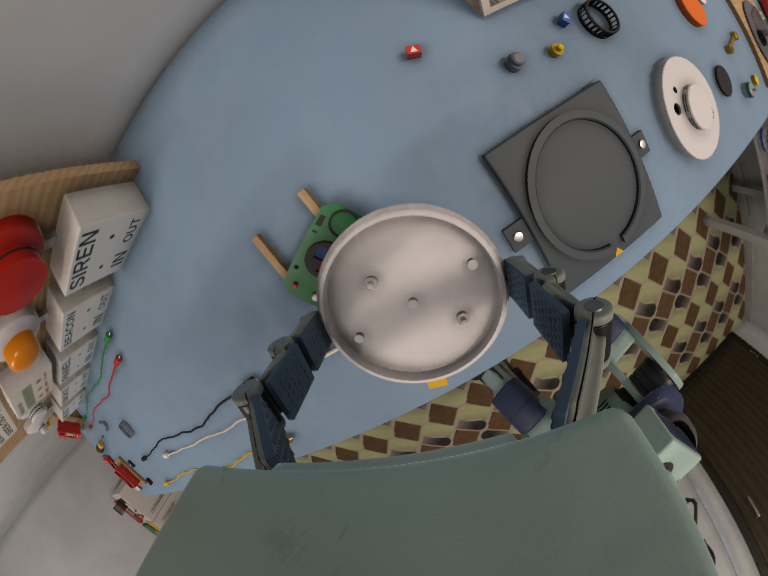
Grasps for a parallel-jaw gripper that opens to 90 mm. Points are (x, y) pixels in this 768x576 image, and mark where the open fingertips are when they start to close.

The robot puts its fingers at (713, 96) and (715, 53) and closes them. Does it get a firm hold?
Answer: No

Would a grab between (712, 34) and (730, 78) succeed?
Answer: No

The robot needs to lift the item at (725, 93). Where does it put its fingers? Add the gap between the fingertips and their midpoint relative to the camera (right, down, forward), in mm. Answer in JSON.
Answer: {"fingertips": [[712, 57], [728, 104]], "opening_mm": 67, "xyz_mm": [442, -272, 118]}

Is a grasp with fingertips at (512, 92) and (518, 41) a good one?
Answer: Yes

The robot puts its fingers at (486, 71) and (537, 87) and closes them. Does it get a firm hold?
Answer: No

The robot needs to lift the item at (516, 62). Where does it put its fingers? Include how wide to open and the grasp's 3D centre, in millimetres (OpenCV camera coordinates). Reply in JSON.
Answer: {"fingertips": [[495, 50], [529, 79]], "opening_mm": 37, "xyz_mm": [108, -188, 180]}

